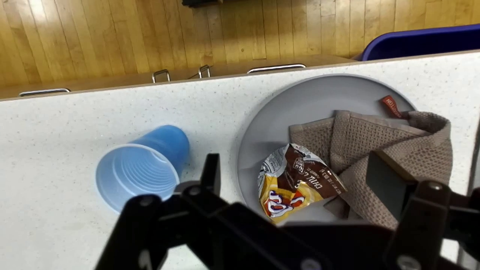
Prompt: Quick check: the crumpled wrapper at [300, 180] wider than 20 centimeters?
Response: no

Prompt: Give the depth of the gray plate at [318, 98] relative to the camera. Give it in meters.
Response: Looks like 0.361 meters.

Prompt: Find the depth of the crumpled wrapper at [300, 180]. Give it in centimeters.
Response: 35.4 centimeters or so.

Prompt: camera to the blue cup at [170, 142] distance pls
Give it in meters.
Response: I'd say 0.330 meters.

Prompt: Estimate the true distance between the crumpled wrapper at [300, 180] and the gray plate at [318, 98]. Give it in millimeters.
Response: Estimated: 111 millimeters.

